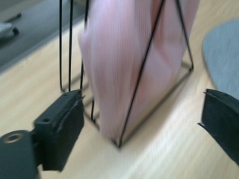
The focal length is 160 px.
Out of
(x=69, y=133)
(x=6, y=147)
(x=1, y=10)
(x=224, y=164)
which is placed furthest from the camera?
(x=1, y=10)

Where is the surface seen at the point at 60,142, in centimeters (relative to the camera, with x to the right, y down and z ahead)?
(-2.5, 2.2, 7.0)

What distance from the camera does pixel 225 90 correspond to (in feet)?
0.815

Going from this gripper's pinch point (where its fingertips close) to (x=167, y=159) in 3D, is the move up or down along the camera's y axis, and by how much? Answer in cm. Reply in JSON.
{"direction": "down", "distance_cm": 8.5}

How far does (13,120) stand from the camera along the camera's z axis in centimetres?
28.5

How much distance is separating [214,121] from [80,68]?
11.45 inches

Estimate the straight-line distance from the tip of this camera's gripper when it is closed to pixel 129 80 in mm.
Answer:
43

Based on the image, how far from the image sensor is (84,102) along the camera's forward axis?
11.21 inches

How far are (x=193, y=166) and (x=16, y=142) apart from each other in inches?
8.19

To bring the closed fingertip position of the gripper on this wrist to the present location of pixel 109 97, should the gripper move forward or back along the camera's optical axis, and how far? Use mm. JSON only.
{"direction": "forward", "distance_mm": 47}

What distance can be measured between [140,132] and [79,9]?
1746 millimetres

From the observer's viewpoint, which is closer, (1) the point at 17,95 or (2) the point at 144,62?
(2) the point at 144,62

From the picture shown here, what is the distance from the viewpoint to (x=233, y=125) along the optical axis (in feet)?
0.227

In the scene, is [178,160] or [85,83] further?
[85,83]

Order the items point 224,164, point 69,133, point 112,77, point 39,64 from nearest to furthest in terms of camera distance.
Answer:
point 69,133 < point 112,77 < point 224,164 < point 39,64

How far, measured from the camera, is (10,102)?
0.310 metres

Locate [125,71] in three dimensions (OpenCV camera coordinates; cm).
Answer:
(0.5, -1.6, 14.0)

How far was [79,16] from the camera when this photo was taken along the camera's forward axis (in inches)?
62.85

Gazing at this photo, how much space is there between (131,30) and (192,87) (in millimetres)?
190

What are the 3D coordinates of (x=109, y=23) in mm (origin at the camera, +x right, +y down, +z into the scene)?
(-7, -49, 119)

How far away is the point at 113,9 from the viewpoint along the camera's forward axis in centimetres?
11.5

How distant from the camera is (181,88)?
270 millimetres

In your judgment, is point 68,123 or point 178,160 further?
point 178,160

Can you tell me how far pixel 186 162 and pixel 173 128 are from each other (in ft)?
0.156

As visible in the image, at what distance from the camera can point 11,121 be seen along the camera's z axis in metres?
0.285

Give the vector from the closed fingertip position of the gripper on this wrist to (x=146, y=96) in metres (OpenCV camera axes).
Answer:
(0.021, 0.002, 0.094)

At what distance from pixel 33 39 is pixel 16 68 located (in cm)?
129.1
